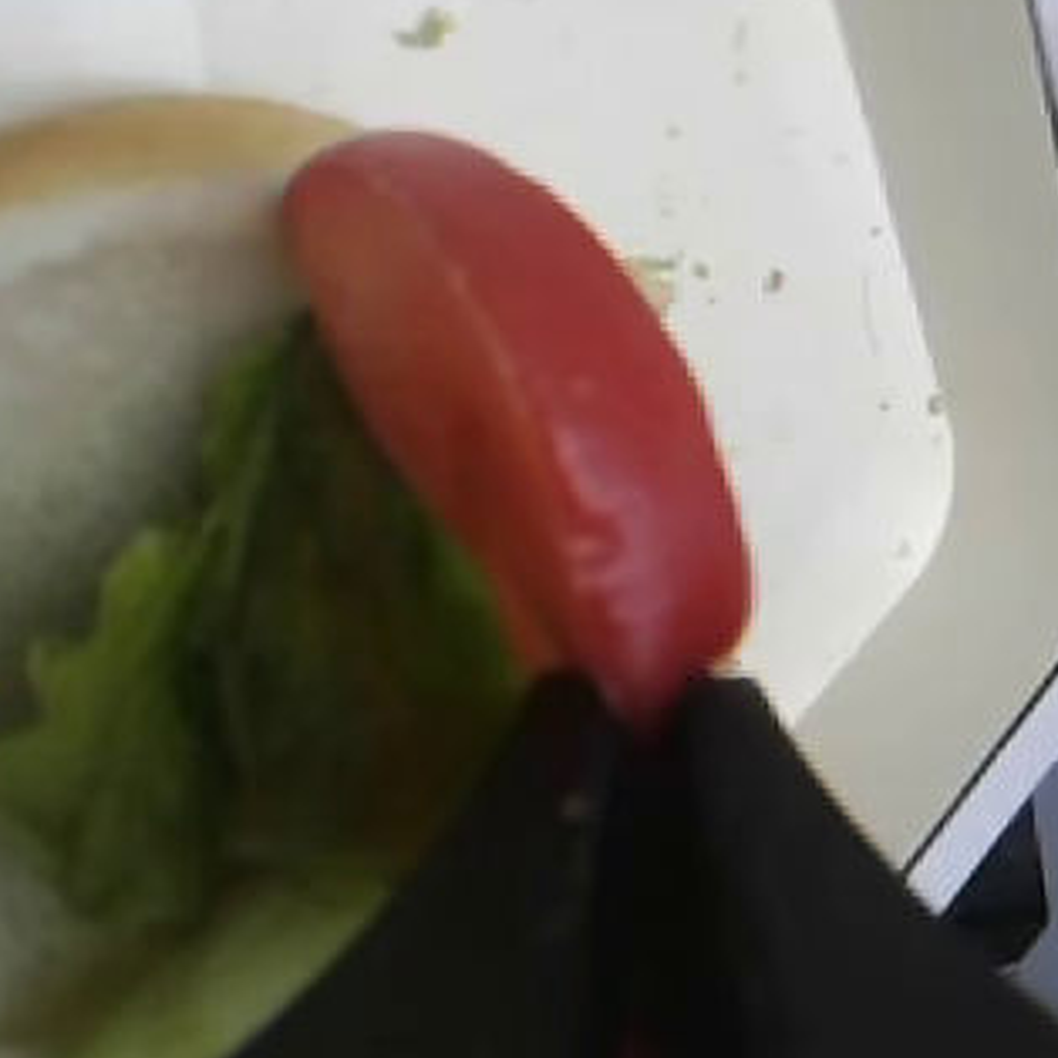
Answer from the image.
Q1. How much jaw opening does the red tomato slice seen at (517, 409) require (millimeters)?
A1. roughly 23 millimeters

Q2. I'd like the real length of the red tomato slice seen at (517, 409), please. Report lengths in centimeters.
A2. roughly 4.9 centimeters

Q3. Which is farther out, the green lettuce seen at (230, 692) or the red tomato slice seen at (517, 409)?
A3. the green lettuce

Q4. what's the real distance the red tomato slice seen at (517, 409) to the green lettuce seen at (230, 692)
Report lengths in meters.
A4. roughly 0.039 meters

